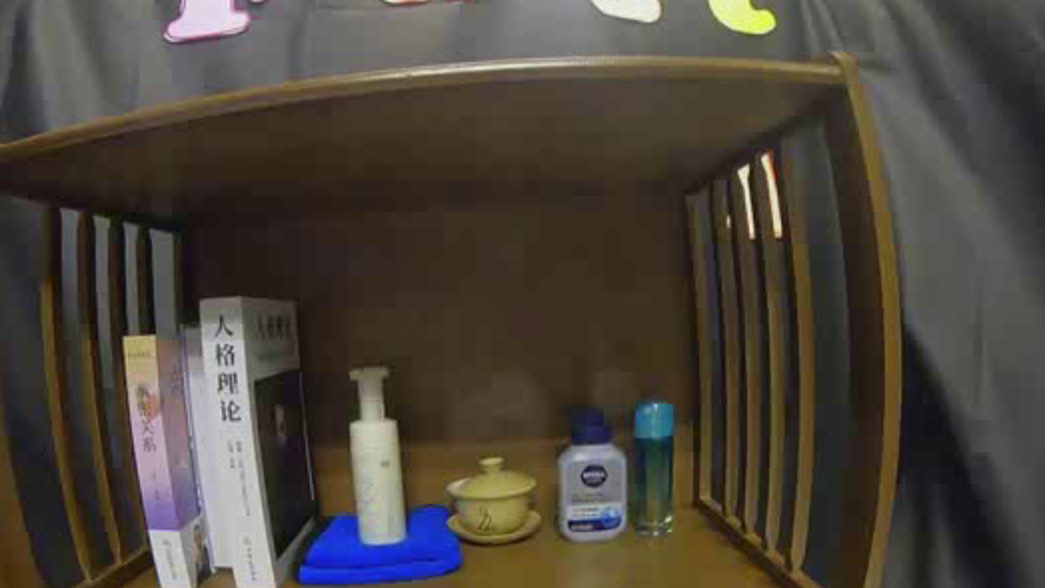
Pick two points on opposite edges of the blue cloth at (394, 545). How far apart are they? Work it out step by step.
True span ≈ 12.7 cm
Edges: (306, 555), (459, 538)
Apparent span = sqrt((459 - 306)^2 + (555 - 538)^2) = 154 px
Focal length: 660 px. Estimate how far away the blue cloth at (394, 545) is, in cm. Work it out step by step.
Distance = focal length * true span / apparent span = 660 * 12.7 / 154 = 54.4 cm
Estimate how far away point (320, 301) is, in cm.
65.9
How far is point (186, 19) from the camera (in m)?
1.077
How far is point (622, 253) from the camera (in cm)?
64.4
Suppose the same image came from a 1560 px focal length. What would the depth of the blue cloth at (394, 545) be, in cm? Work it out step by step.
Distance = focal length * true span / apparent span = 1560 * 12.7 / 154 = 128.6 cm
